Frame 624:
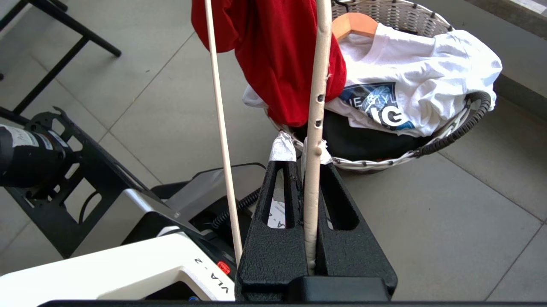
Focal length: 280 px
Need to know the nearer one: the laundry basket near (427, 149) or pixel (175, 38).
laundry basket near (427, 149)
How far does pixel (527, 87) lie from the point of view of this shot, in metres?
0.705
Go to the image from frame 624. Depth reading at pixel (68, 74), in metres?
1.087
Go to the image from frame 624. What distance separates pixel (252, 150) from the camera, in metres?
0.886
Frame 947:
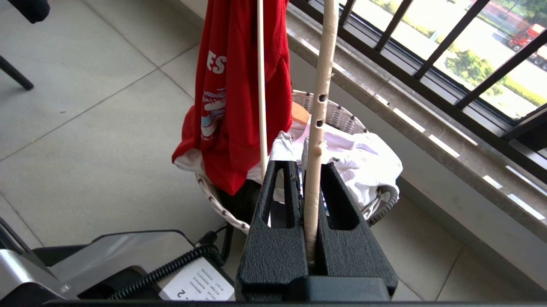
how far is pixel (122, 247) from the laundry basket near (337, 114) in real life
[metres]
0.532
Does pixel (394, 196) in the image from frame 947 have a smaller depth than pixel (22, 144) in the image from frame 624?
No.
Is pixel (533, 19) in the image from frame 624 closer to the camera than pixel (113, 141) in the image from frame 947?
Yes.
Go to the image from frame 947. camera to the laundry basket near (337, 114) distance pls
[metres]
0.646
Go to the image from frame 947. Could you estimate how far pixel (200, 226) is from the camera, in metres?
0.806
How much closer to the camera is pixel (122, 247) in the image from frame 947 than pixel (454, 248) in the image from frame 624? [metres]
0.188
